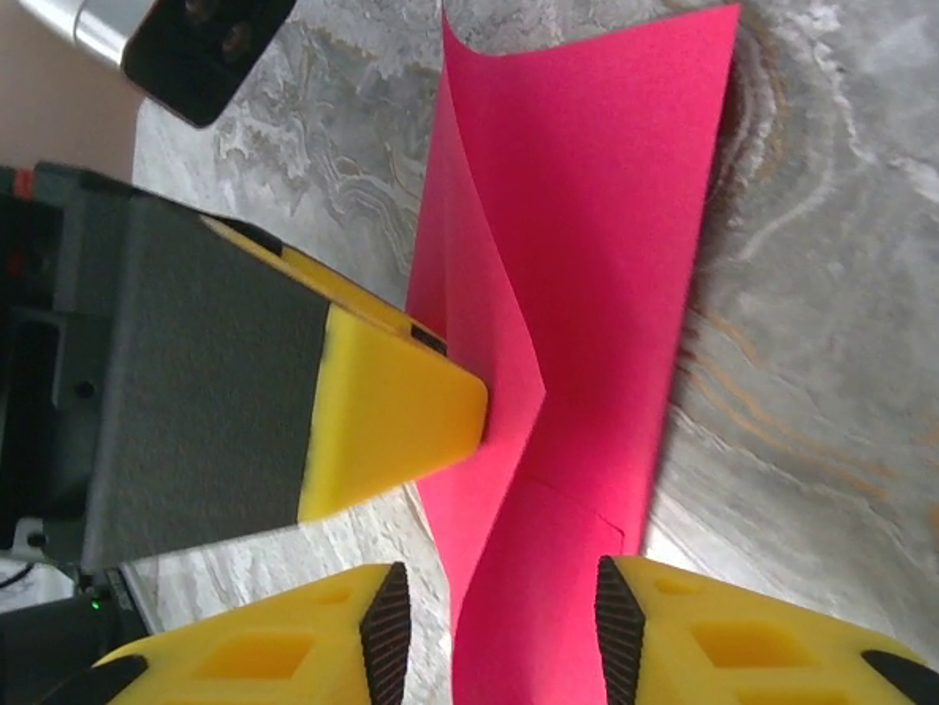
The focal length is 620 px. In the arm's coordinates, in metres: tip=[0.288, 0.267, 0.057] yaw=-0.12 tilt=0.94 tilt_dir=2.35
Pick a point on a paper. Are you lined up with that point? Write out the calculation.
Paper: at (596, 211)
Where the gripper would land if lowered straight down: (661, 541)
Offset right in the image: about -0.009 m
Offset up in the image: about 0.068 m
Image right, in the arm's axes = (cos(yaw), sin(yaw)) = (cos(-0.12), sin(-0.12)) = (0.993, -0.120)
Image up, in the arm's axes = (-sin(yaw), cos(yaw)) = (0.120, 0.993)
Move = offset right * image right + offset up * image up = -0.009 * (0.993, -0.120) + 0.068 * (0.120, 0.993) = (-0.001, 0.069) m
Goal = tip + move = (0.288, 0.267) + (-0.001, 0.069) = (0.287, 0.336) m
Distance to move = sqrt((-0.001)^2 + 0.069^2) = 0.069 m
Lined up (within 0.02 m)? 0.069 >= 0.02, so no
